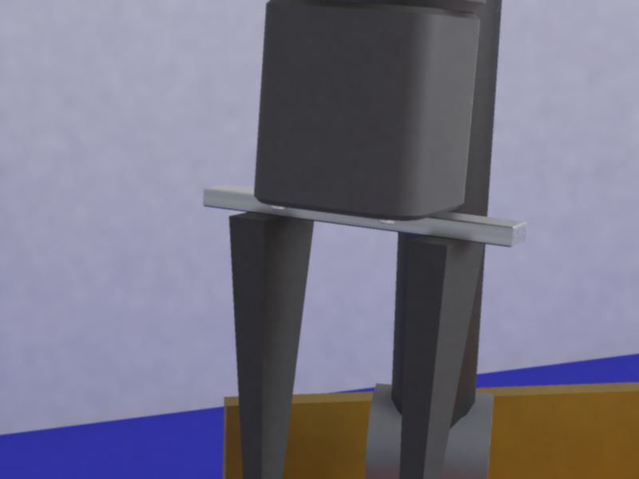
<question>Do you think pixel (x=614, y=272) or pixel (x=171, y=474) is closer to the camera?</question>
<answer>pixel (x=171, y=474)</answer>
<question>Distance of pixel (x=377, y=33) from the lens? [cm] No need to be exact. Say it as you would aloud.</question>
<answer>thirty-six centimetres</answer>
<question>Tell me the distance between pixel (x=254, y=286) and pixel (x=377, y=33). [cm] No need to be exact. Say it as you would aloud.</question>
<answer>nine centimetres</answer>
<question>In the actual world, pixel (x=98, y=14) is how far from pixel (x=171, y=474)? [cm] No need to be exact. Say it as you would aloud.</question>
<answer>one hundred ten centimetres</answer>
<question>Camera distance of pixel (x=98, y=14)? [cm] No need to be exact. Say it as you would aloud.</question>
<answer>three hundred eleven centimetres</answer>
